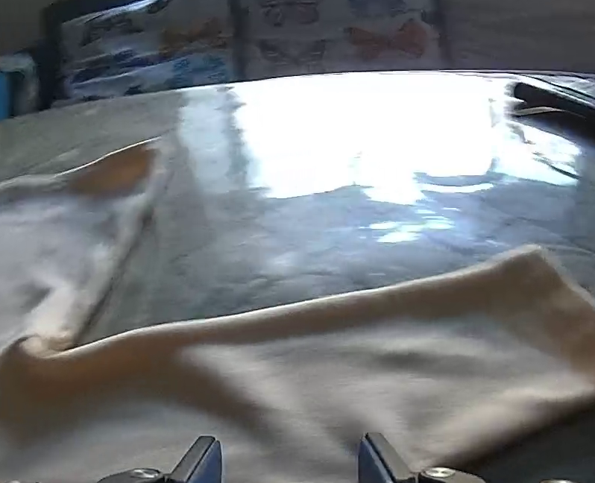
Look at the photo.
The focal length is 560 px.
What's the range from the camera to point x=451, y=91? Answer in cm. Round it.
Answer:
47 cm
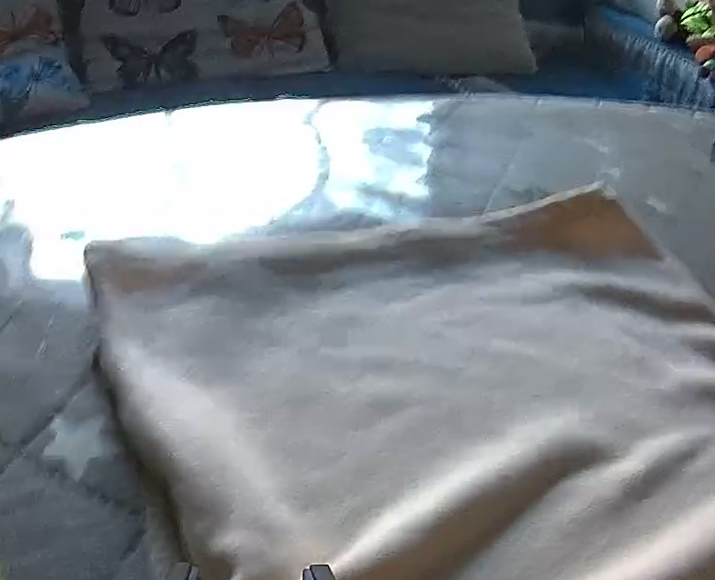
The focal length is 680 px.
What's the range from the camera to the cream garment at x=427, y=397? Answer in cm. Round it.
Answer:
24 cm
